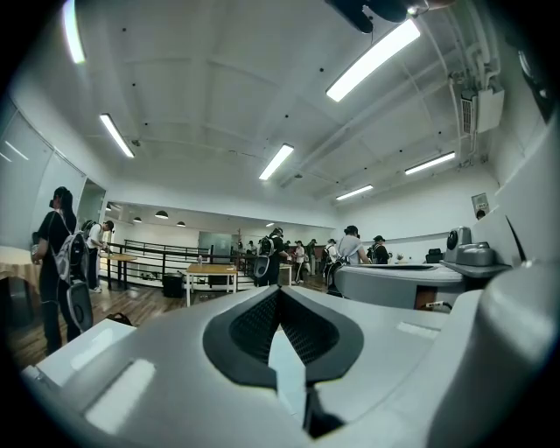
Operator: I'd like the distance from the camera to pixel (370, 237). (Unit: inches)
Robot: about 159.7 in
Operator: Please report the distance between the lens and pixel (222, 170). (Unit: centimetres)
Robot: about 356.3 cm
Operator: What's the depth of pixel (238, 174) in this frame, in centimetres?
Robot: about 377.2 cm
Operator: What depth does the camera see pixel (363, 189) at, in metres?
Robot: about 3.155 m
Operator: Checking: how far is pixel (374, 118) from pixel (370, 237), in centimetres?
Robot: about 370.2 cm
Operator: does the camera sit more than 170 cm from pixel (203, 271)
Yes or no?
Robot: yes
